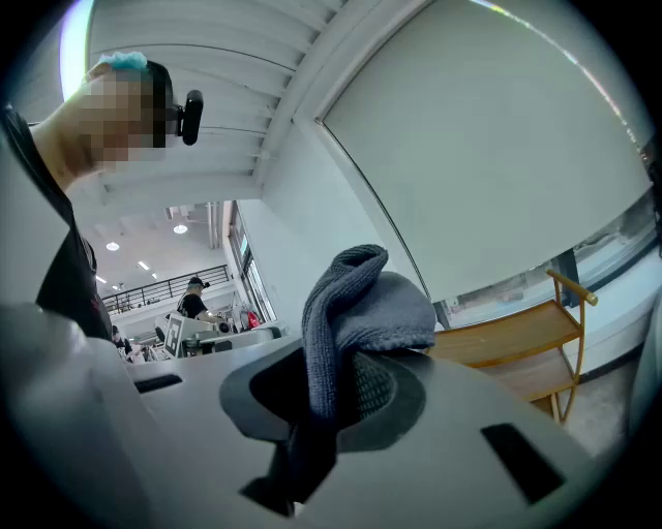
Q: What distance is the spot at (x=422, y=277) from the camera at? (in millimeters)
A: The spot at (x=422, y=277) sits about 957mm away.
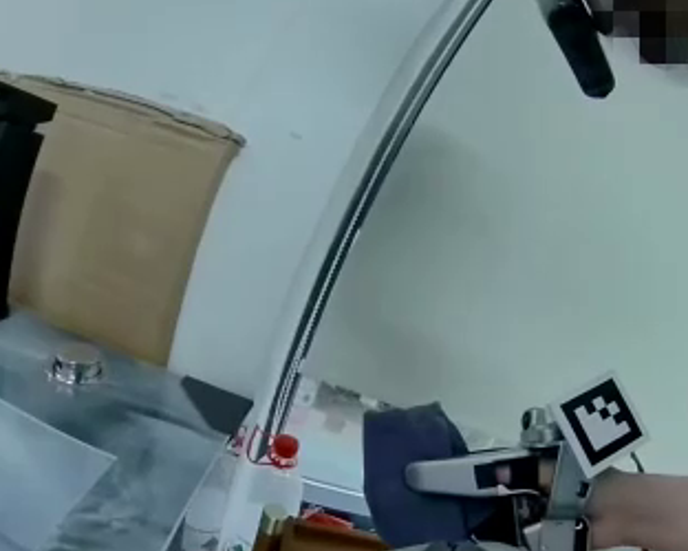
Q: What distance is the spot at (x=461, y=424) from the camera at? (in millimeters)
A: The spot at (x=461, y=424) sits about 522mm away.
